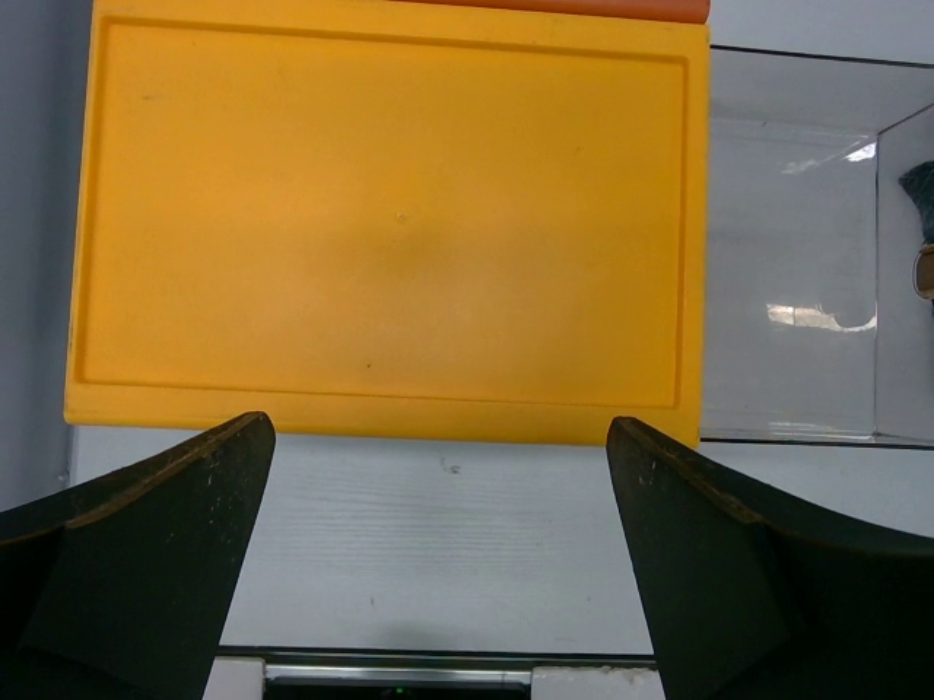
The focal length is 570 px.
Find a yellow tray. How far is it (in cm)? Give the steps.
Location: (371, 218)
Endpoints: (80, 204), (702, 232)
Size in pixels = √((702 − 80)² + (232 − 204)²) = 623 px
Actual size ≈ 22.7 cm
Distance = focal length × actual size ÷ size in pixels = 570 × 22.7 ÷ 623 = 20.8 cm
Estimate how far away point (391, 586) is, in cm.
43.0
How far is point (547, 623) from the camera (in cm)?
43.4
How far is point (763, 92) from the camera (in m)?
0.457
